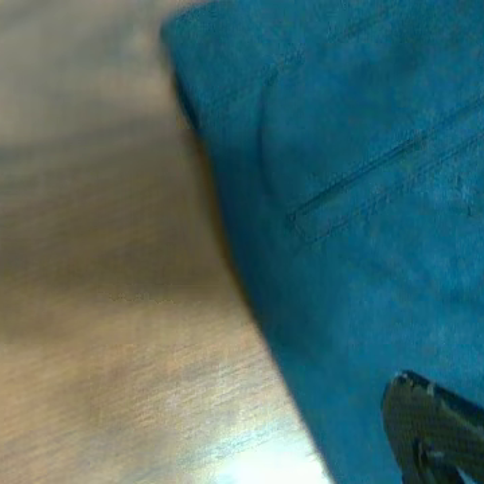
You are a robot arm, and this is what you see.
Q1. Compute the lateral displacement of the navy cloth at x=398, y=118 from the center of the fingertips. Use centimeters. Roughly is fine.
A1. 10 cm to the right

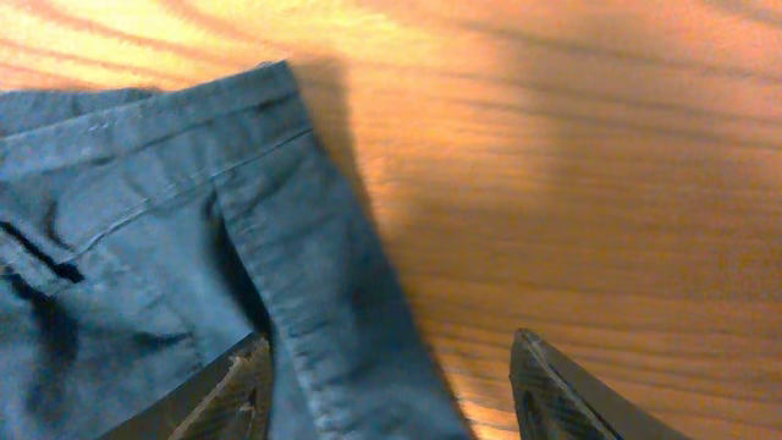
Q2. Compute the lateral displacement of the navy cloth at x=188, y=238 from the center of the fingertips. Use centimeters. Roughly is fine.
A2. 8 cm to the left

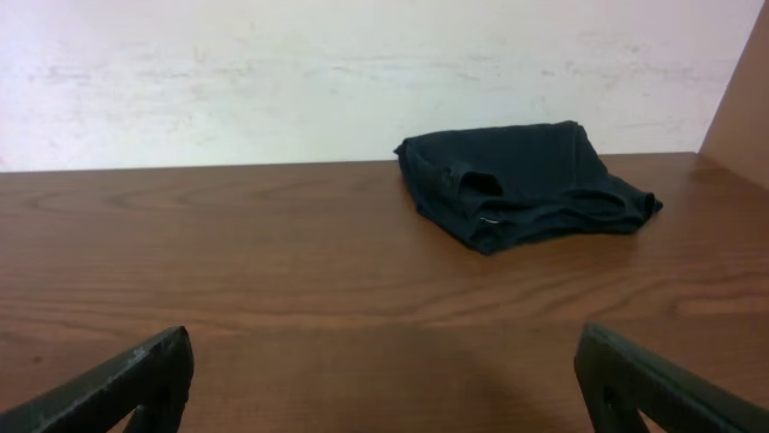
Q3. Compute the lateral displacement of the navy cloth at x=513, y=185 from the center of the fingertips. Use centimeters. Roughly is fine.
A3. 16 cm to the right

